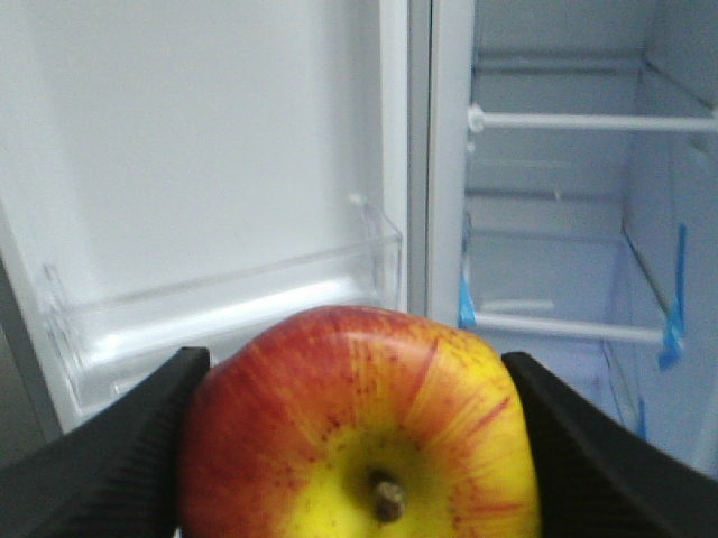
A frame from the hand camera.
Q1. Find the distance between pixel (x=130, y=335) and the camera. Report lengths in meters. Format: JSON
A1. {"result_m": 0.467}

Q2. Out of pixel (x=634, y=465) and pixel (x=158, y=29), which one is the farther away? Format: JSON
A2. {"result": "pixel (x=158, y=29)"}

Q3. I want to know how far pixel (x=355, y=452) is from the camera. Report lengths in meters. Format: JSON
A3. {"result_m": 0.092}

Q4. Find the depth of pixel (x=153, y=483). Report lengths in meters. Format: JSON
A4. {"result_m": 0.068}

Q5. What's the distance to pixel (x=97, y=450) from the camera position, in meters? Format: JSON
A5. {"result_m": 0.076}

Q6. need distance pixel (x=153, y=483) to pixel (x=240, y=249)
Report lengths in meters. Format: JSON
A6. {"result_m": 0.427}

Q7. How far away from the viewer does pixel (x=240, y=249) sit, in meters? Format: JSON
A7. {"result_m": 0.488}

